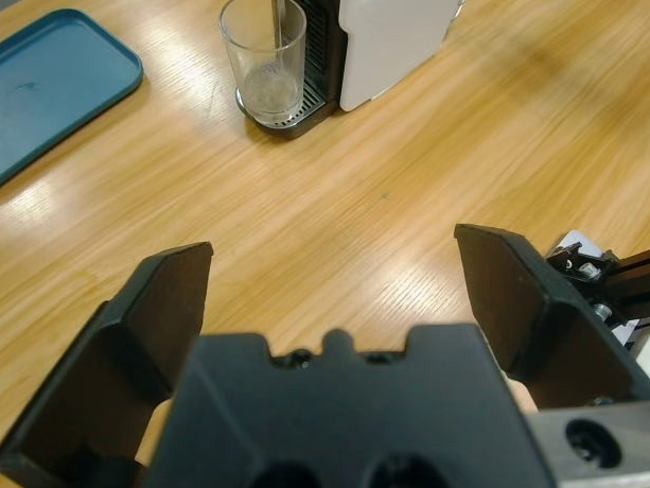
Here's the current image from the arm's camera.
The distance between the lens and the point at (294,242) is 323 millimeters.
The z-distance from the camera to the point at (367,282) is 314 millimeters.
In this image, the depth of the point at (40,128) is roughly 343 millimeters.
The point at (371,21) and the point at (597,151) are 335 millimeters apart.
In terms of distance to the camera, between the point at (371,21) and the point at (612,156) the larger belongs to the point at (612,156).
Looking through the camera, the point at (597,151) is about 402 millimeters away.
